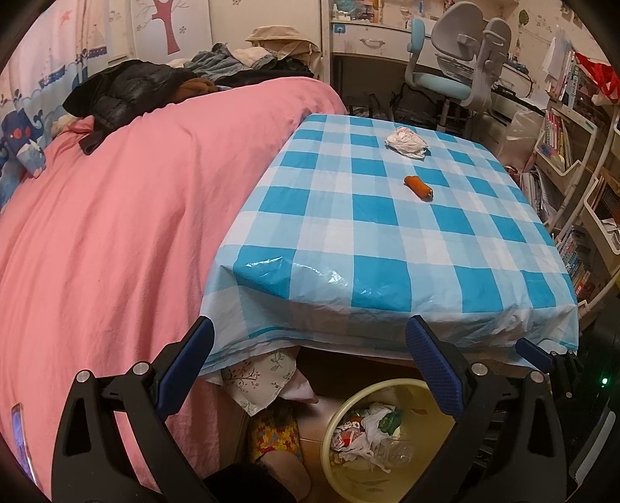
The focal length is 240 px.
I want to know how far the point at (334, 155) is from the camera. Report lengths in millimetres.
about 381 millimetres

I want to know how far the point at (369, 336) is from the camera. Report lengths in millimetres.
about 237 millimetres

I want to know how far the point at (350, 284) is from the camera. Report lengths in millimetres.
about 208 millimetres

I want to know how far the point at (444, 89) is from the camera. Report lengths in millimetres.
about 700 millimetres

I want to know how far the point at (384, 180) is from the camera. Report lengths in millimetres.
about 332 millimetres

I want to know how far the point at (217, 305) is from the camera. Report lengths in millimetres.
about 216 millimetres

